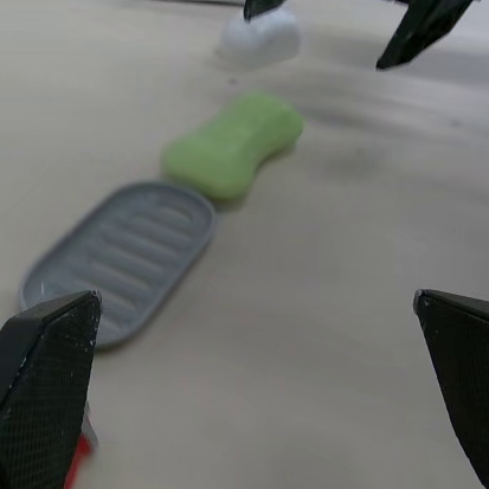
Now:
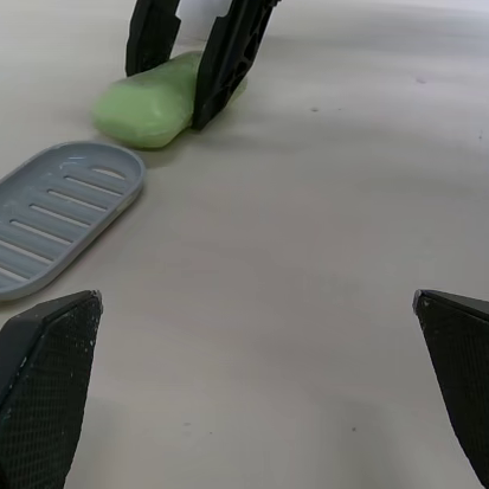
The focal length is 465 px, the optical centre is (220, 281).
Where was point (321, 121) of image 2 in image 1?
[364, 170]
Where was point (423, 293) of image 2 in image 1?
on the gripper
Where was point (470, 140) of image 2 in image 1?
out of view
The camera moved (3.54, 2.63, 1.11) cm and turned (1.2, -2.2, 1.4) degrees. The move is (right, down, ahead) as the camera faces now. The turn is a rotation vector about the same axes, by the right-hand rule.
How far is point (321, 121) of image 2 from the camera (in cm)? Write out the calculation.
Match in image 1: (364, 170)
Lens distortion: small
Without the rotation = (364, 170) rotated by (-1.2, 2.2, -1.4) degrees = (380, 175)
Disparity in x = 380 - 321 = 59 px
Pixels from centre = 380 - 220 = 160 px
Depth = (focal length * move right - pixels from centre * move ahead) / disparity = (465 * 3.54 - 160 * 1.11) / 59 = (1646.1 - 177.6) / 59 = 1468.5 / 59 = 24.9 cm
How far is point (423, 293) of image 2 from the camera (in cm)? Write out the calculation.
Match in image 1: it moves with the camera, so can't triangulate
Estimated depth ~ 10.2 cm
